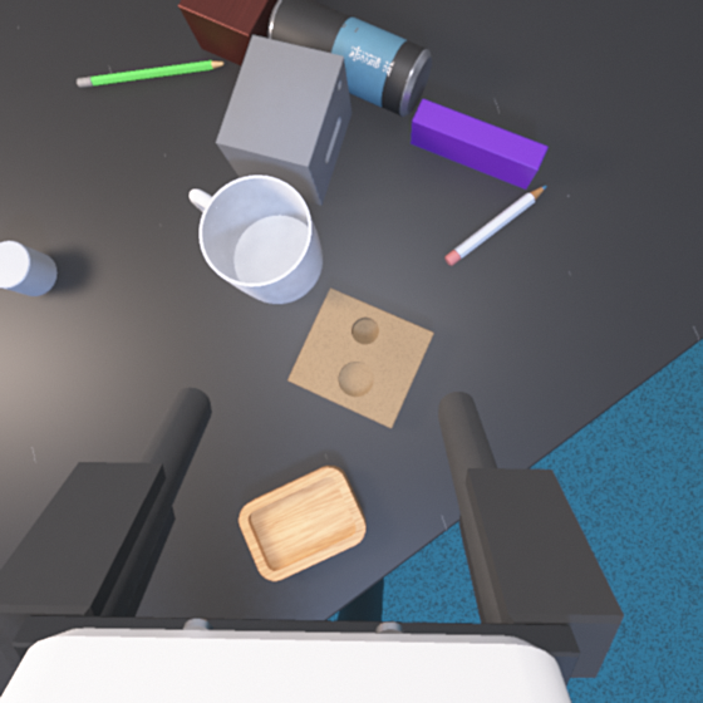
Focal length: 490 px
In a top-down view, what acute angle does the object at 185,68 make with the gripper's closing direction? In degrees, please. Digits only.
5
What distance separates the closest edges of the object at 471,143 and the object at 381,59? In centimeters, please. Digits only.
1
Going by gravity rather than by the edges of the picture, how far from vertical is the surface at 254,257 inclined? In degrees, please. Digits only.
90
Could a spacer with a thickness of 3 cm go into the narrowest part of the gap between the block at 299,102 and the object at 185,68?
Yep
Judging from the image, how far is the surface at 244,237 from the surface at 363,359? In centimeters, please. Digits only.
15
